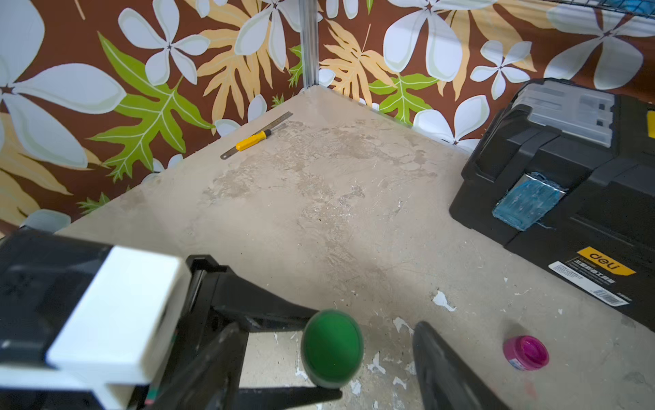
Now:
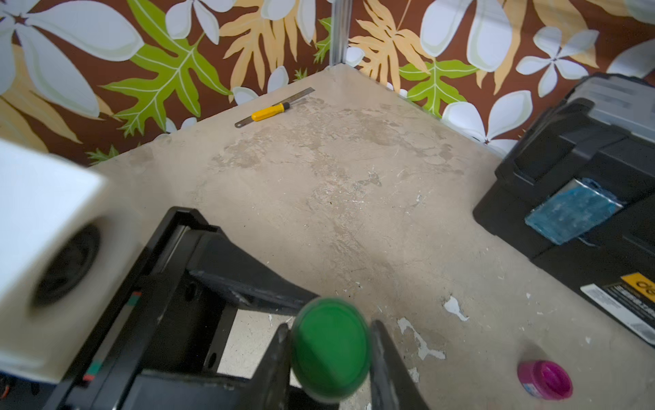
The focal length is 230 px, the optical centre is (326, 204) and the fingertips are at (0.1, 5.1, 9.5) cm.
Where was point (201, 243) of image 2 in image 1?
[219, 283]
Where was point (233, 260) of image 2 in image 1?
[246, 292]
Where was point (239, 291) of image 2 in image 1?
[253, 317]
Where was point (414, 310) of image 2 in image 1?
[407, 309]
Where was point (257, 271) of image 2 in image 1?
[265, 297]
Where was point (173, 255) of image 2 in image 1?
[196, 296]
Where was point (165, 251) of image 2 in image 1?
[190, 294]
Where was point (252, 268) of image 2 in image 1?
[261, 295]
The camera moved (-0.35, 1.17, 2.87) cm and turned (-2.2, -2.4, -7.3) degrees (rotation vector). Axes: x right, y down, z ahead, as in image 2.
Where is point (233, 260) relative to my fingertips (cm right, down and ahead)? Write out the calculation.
Same point in image 1: (246, 292)
Lens distortion: small, but non-square pixels can throw off triangulation
Depth ≈ 11.3 cm
Right of the camera ≈ -4.6 cm
Down from the camera ≈ 2.5 cm
Offset = (right, down, depth) − fingertips = (-4.6, 2.5, 11.3) − (0.1, 5.1, 9.5) = (-4.7, -2.6, 1.8) cm
Would the fingertips close on that exact spot? no
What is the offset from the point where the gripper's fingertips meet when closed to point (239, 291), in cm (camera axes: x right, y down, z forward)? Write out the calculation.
Same point in image 1: (253, 317)
Lens distortion: small, but non-square pixels can throw off triangulation
Depth ≈ 11.1 cm
Right of the camera ≈ -4.2 cm
Down from the camera ≈ 3.9 cm
Offset = (right, down, depth) − fingertips = (-4.2, 3.9, 11.1) − (0.1, 5.1, 9.5) = (-4.3, -1.2, 1.6) cm
Would the fingertips close on that exact spot? no
